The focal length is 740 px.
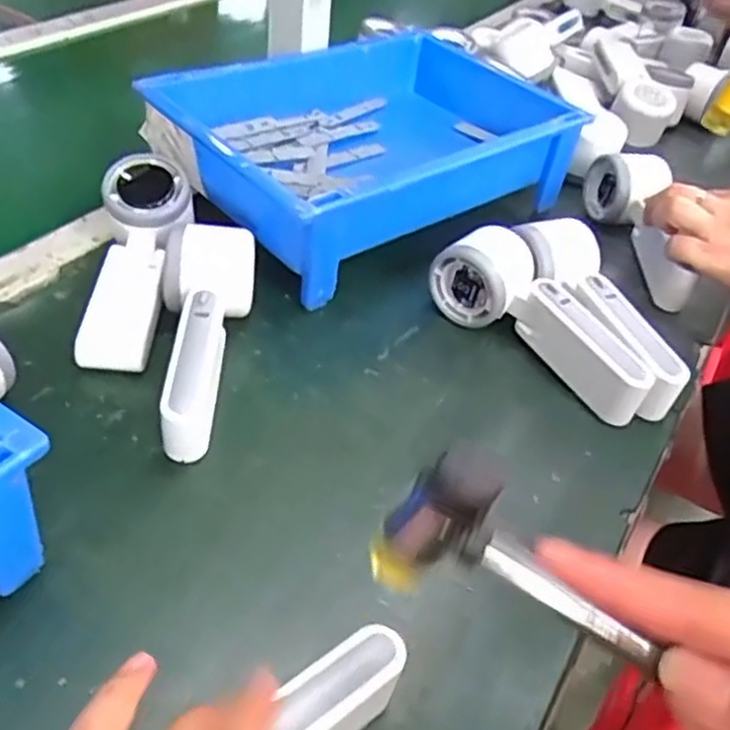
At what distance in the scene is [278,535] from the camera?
386mm

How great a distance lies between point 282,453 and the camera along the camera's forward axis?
425 millimetres

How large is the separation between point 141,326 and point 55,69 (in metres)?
1.006

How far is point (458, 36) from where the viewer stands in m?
0.836

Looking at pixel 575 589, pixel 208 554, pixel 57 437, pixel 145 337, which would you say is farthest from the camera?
pixel 145 337

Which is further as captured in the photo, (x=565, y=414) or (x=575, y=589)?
(x=565, y=414)

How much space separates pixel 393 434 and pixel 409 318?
113 mm

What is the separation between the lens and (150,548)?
36.7cm

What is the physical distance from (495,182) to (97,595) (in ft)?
1.398

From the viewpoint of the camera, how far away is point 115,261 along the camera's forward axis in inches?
19.69

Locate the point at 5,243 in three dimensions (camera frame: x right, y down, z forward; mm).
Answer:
(-670, -227, 1372)

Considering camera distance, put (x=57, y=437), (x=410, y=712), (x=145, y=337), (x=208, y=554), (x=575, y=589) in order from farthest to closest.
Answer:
(x=145, y=337), (x=57, y=437), (x=208, y=554), (x=410, y=712), (x=575, y=589)

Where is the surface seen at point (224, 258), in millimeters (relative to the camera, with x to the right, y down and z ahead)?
(-92, -69, 480)

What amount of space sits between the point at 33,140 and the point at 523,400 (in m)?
1.166

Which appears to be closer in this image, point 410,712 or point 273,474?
point 410,712

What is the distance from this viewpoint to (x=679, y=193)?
20.26 inches

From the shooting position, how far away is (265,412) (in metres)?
0.441

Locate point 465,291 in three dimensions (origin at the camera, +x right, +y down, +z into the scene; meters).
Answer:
(0.069, -0.050, 0.506)

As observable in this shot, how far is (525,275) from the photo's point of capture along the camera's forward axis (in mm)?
492

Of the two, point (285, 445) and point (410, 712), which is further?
point (285, 445)

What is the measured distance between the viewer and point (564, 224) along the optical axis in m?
0.523

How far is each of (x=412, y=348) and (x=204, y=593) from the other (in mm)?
221

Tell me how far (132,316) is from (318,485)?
16.5 centimetres
